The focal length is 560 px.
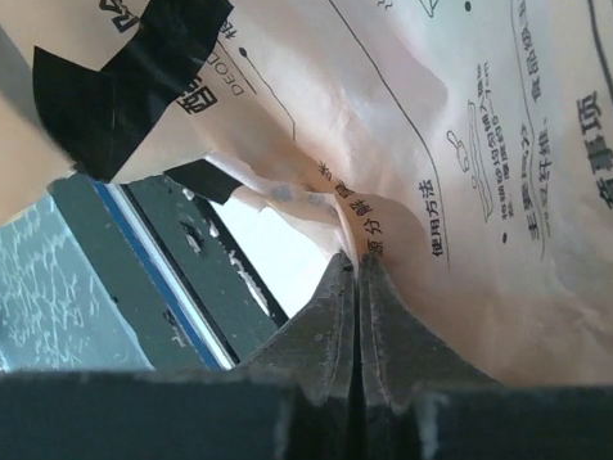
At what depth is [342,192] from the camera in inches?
5.83

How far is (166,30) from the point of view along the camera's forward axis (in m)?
0.156

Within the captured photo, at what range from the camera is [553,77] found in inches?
3.72

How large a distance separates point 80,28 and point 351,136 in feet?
0.281

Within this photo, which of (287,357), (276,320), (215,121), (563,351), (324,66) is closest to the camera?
(287,357)

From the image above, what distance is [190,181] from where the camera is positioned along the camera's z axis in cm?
20.8

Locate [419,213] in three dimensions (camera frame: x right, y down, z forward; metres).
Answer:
(0.028, -0.004, 0.136)

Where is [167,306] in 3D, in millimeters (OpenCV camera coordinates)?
(-61, 34, 257)

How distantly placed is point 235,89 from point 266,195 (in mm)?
31

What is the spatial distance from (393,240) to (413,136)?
0.028 meters

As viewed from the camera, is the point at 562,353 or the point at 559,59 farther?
the point at 562,353

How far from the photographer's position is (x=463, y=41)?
11.0cm

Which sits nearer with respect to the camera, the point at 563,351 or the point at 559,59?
the point at 559,59

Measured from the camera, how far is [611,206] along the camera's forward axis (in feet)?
0.310

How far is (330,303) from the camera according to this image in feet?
0.352

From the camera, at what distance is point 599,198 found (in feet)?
0.314

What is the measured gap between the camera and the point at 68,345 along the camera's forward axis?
0.406m

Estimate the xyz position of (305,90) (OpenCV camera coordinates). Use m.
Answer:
(0.000, -0.037, 0.145)

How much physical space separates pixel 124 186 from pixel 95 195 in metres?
0.025

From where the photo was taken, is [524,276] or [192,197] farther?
[192,197]

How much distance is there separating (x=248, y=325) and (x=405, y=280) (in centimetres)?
9.2

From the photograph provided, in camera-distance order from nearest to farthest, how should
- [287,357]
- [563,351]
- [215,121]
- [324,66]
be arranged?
[287,357]
[563,351]
[324,66]
[215,121]

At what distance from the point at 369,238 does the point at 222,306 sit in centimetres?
10.0
